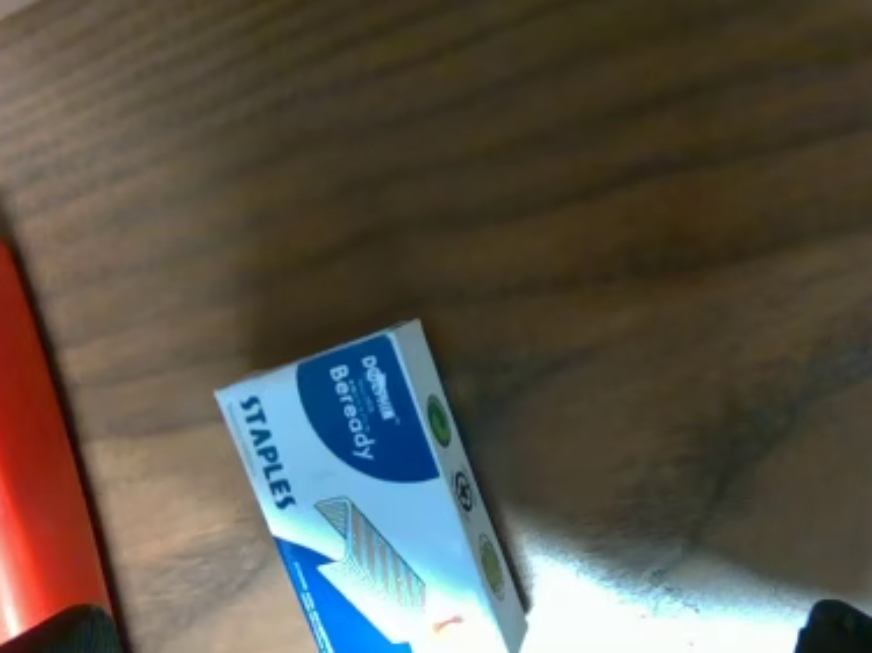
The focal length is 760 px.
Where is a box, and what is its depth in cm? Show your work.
Location: (342, 426)
Endpoints: (281, 559), (478, 488)
Size in the image = √((478 - 281)² + (559 - 488)²) = 209 px
Physical size ≈ 3.1 cm
Distance = focal length · physical size / size in the image = 760 · 3.1 / 209 = 11.3 cm
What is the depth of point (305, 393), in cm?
10.4
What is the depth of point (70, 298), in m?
0.128
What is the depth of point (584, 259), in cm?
10.6
